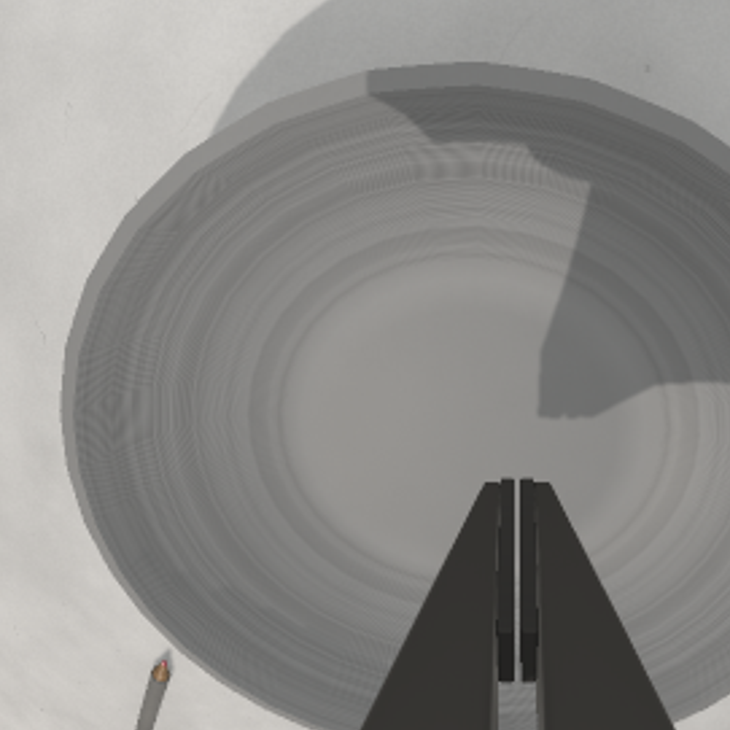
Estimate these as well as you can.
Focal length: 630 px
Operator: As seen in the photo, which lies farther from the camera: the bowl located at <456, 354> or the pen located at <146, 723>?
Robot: pen
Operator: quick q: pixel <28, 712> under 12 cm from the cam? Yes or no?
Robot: No.
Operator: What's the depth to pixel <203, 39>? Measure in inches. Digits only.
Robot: 4.3
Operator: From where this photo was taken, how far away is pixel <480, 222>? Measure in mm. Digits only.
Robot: 106
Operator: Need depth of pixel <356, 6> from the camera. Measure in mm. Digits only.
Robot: 102
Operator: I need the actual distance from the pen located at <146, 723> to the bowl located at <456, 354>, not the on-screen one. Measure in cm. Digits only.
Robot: 20.1
